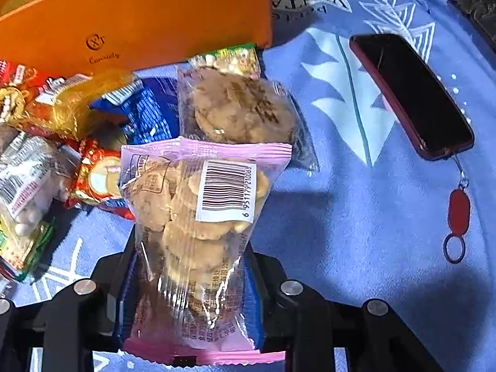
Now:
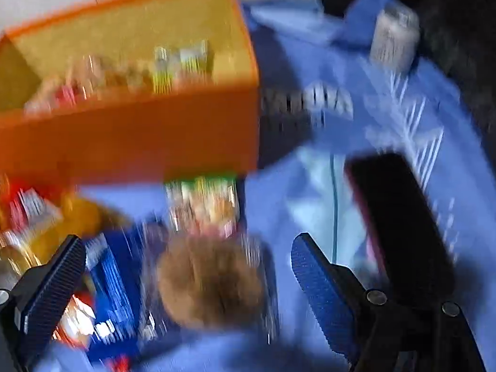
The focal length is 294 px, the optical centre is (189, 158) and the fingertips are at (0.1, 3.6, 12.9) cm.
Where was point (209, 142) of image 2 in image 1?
[228, 8]
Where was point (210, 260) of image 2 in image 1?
[241, 85]
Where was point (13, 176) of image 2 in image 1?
[40, 68]
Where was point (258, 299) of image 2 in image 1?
[294, 124]
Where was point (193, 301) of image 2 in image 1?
[231, 110]
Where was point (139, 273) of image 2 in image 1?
[175, 105]
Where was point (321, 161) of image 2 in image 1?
[328, 37]
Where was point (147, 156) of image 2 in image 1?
[173, 26]
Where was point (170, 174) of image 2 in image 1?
[193, 48]
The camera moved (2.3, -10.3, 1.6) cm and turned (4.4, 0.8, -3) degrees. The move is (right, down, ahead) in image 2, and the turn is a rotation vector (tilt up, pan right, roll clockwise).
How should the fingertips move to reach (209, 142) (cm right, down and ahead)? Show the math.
Same point in image 1: (228, 8)
Lens distortion: too large to triangulate
Depth: about 23.3 cm
Right of the camera = (x - centre x) * depth / focal length = (209 - 189) * 23.3 / 294 = 1.6 cm
Down from the camera = (y - centre y) * depth / focal length = (142 - 158) * 23.3 / 294 = -1.3 cm
From the fingertips = (right, down, depth) - fingertips = (1.6, -1.3, 23.3) - (0.1, 3.6, 12.9) = (1.5, -4.9, 10.4) cm
Between the fingers? no
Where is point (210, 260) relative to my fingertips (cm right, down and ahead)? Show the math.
Same point in image 1: (241, 85)
Lens distortion: small
Corrected for the turn = (241, 85) rotated by (-4.4, -0.8, 3) degrees = (239, 111)
Shift in y = 111 - 260 = -149 px
Pixels from centre = 111 - 158 = -47 px
Depth = (focal length * move down - pixels from centre * move ahead) / shift = (294 * (-10.3) - (-47) * 1.6) / (-149) = (-3028.2 - (-75.2)) / (-149) = -2953 / (-149) = 19.8 cm
Right of the camera: about 1.4 cm
Down from the camera: about 7.2 cm
From the fingertips = (right, down, depth) - fingertips = (1.4, 7.2, 19.8) - (0.1, 3.6, 12.9) = (1.3, 3.6, 6.9) cm
Between the fingers? no
